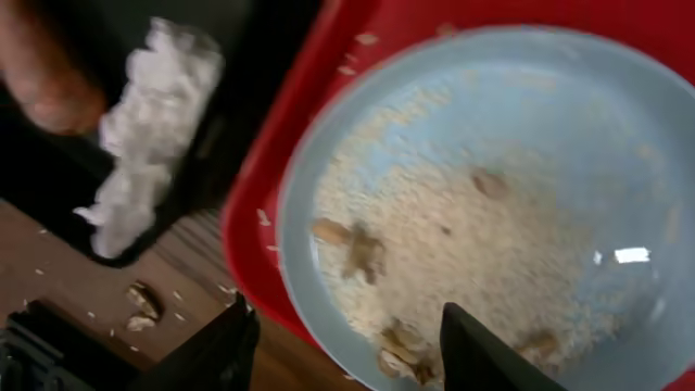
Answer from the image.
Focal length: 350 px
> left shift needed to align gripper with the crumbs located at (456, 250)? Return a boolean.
false
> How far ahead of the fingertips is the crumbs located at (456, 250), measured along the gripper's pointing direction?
approx. 6.5 cm
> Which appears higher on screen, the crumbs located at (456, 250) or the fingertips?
the crumbs located at (456, 250)
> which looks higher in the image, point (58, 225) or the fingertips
point (58, 225)
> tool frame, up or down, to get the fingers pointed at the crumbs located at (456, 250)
down
